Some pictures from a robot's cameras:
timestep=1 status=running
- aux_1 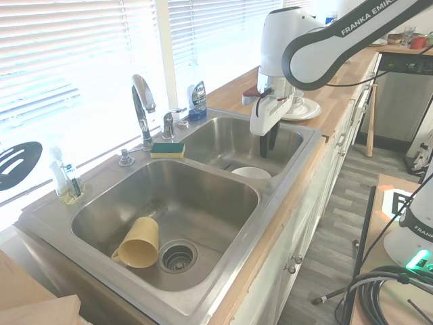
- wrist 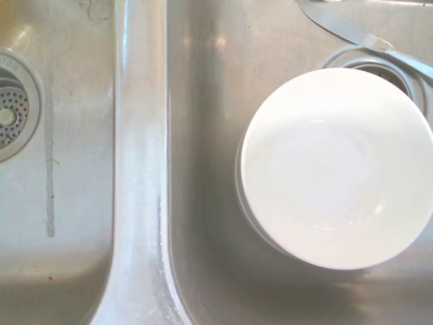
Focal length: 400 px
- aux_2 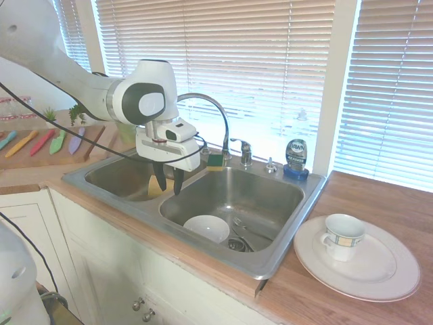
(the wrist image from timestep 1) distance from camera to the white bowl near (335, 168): 32.1 centimetres
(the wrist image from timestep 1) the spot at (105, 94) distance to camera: 40.7 centimetres
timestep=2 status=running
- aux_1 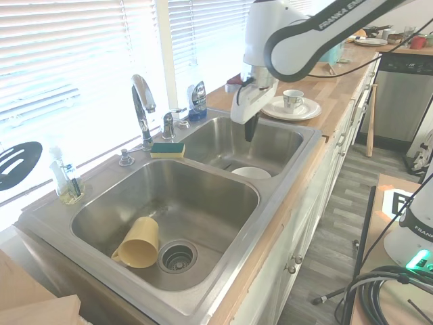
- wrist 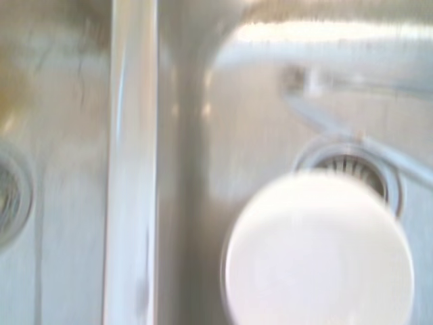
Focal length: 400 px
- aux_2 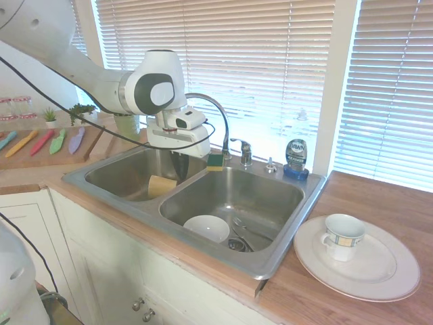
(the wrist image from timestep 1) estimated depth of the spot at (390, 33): 41.2 centimetres
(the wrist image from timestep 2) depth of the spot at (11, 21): 43.9 centimetres
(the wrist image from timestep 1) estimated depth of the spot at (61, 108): 40.8 centimetres
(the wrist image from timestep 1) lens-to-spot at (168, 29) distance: 22.5 centimetres
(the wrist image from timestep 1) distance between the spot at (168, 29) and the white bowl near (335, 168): 17.1 centimetres
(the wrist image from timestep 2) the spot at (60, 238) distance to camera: 41.5 centimetres
